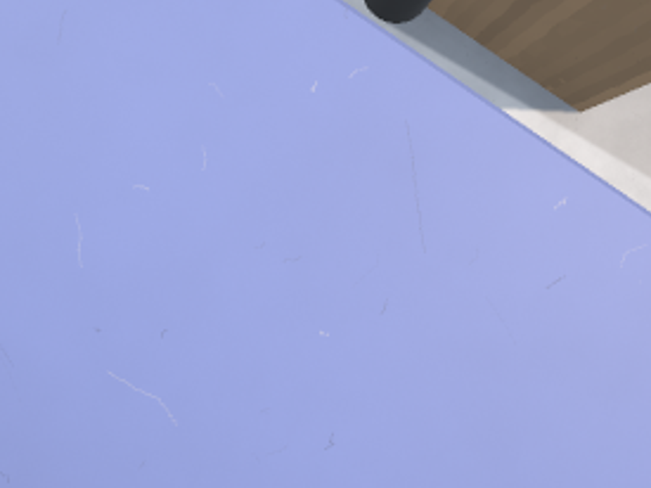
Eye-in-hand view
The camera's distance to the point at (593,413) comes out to 0.177 m.
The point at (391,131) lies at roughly 0.171 m from the camera.
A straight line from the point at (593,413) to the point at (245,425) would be 0.088 m long.
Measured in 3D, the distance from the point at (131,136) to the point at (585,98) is 0.814 m.
